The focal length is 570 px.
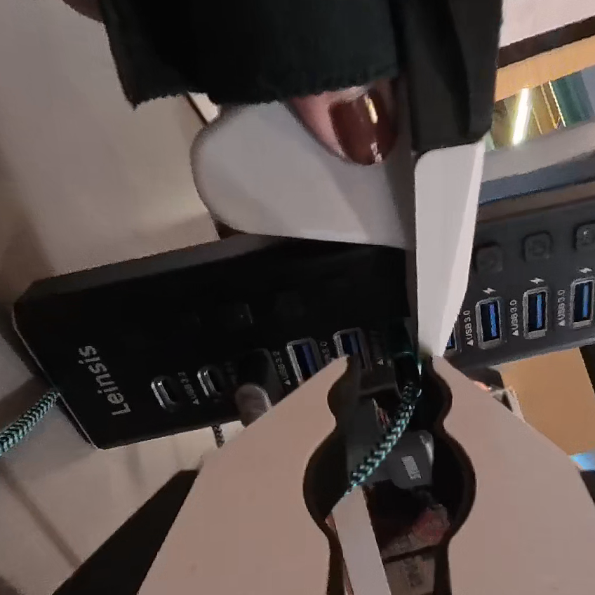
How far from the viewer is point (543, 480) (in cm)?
8.3

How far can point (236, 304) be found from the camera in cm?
15.8

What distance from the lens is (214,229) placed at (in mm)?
391

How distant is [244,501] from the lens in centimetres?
8.7

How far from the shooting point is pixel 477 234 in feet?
0.48

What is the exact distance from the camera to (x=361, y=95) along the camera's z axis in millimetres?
116

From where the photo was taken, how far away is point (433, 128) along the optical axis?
11.3cm
